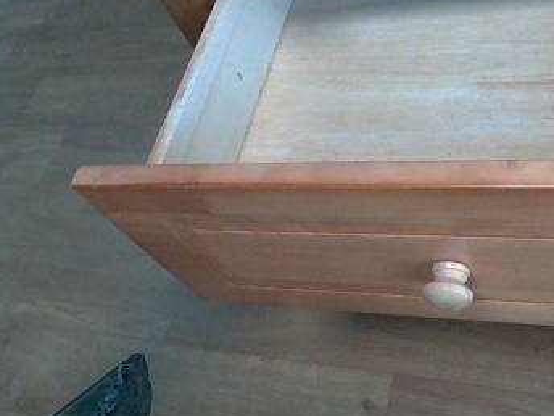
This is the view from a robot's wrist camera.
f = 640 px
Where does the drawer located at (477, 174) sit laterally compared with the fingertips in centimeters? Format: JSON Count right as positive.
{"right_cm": 4.3}
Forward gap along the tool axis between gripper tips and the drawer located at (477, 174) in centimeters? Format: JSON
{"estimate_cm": 15.7}
